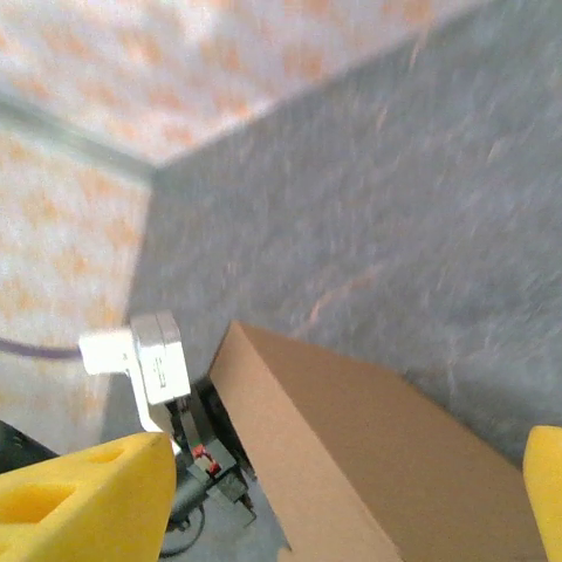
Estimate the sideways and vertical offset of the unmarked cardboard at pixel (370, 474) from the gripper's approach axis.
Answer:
The in-plane displacement from the gripper axis to the unmarked cardboard at pixel (370, 474) amounts to 9 millimeters right and 67 millimeters down.
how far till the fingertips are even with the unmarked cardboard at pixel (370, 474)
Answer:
Ignoring sideways offset, the unmarked cardboard at pixel (370, 474) is ahead of the fingertips along the tool axis by 51 millimeters.
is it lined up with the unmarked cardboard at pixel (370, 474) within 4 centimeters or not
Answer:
nope
